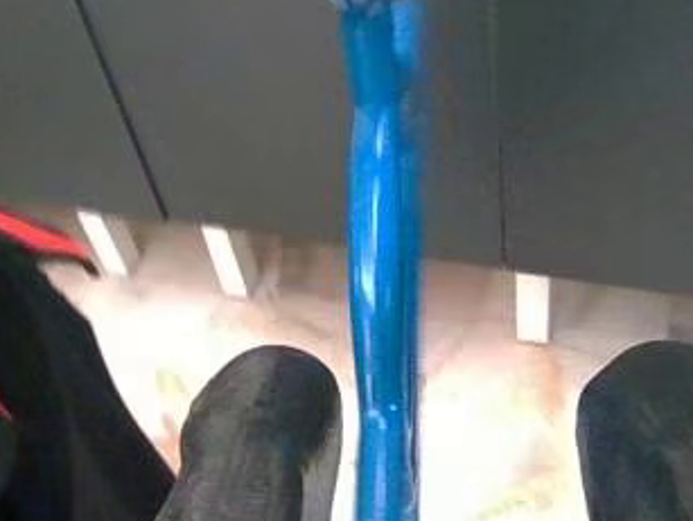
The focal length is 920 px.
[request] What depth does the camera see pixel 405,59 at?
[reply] Roughly 139 mm from the viewpoint.
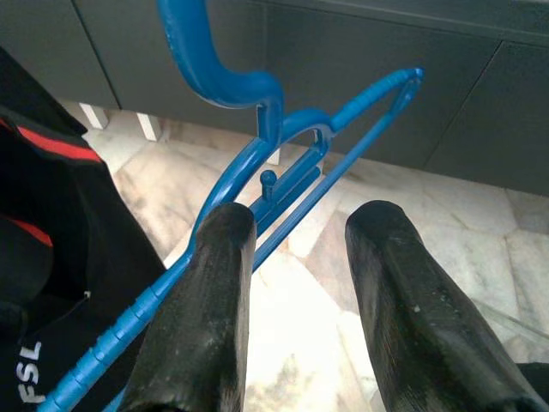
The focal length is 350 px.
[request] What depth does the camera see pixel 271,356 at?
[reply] Roughly 733 mm from the viewpoint.
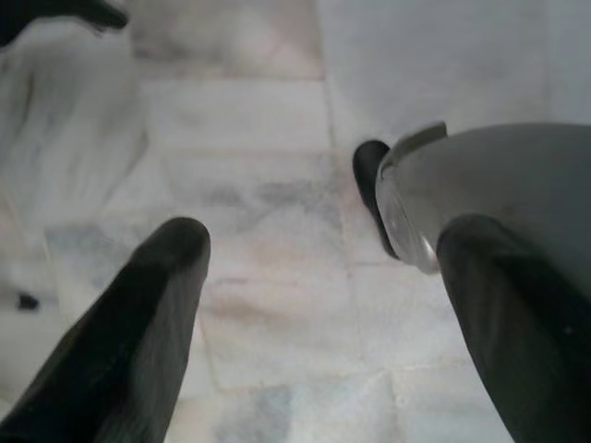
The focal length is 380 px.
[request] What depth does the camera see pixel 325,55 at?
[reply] Roughly 556 mm from the viewpoint.
